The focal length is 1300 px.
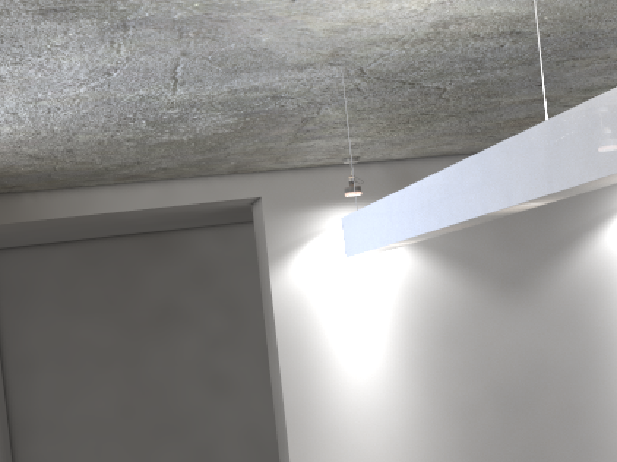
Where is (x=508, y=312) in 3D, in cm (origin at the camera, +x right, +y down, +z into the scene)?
(93, 38, 602)

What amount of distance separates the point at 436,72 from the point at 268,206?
2127 mm

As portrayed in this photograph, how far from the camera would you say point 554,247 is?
608 cm

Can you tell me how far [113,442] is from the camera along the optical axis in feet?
23.0

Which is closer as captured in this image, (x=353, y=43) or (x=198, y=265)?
(x=353, y=43)

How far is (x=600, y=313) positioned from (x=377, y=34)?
3225mm

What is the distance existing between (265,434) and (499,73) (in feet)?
12.0

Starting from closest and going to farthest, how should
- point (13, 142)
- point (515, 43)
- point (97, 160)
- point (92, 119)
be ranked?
point (515, 43) < point (92, 119) < point (13, 142) < point (97, 160)

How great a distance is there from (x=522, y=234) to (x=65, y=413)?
267cm

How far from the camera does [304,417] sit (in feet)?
19.1

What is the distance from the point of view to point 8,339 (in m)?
6.95

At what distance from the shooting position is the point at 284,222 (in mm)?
5874

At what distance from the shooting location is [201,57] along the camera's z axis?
10.8 ft

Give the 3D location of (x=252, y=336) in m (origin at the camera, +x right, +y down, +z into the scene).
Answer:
(-0.31, 0.59, 7.18)

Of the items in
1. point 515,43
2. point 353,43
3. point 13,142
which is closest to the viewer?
point 353,43

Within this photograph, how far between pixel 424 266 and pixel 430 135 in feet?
2.98

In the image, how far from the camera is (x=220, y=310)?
23.5 ft

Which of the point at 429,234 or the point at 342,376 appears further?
the point at 342,376

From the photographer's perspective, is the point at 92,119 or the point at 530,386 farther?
the point at 530,386

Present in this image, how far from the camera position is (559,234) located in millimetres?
6094

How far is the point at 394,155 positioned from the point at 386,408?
3.76 feet

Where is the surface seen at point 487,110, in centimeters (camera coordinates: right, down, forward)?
(65, -43, 473)

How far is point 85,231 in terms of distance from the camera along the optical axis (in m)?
6.58
